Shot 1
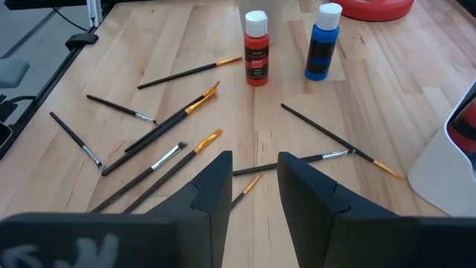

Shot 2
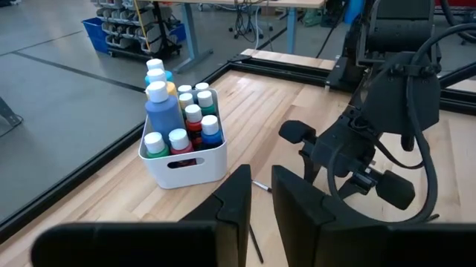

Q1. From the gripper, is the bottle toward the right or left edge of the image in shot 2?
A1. left

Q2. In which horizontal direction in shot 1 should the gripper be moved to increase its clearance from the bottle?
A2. left

